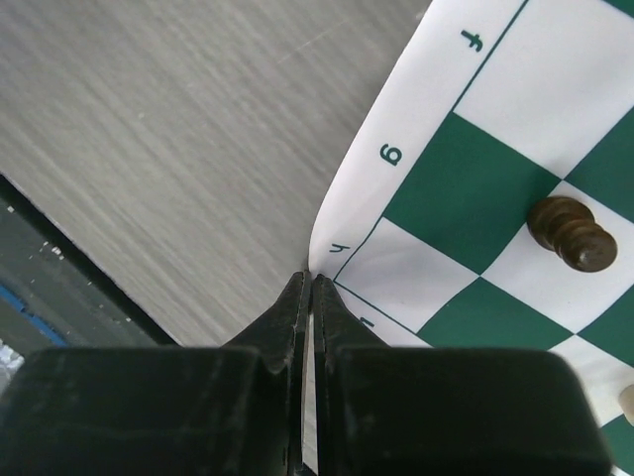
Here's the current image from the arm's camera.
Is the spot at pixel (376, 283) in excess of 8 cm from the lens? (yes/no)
yes
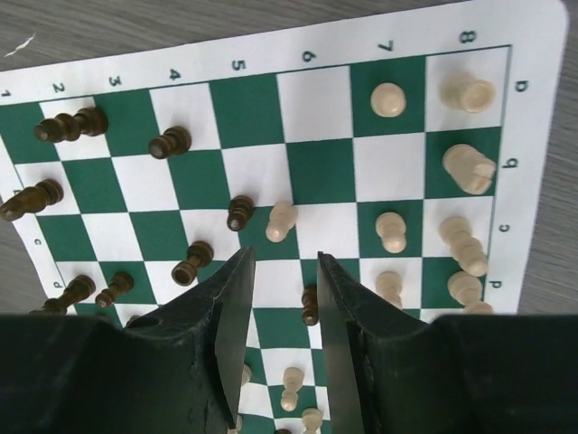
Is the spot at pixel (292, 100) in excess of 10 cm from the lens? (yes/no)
yes
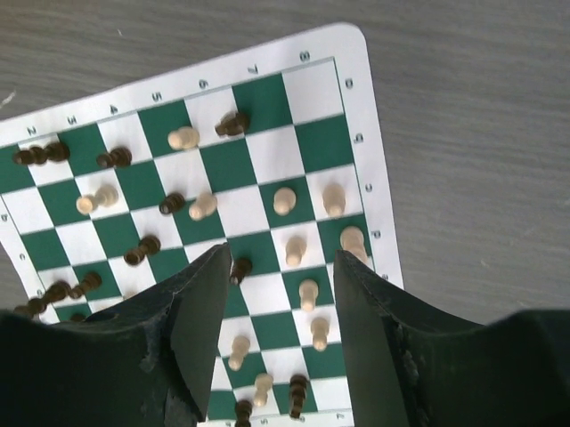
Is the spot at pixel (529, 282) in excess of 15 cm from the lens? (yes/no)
yes
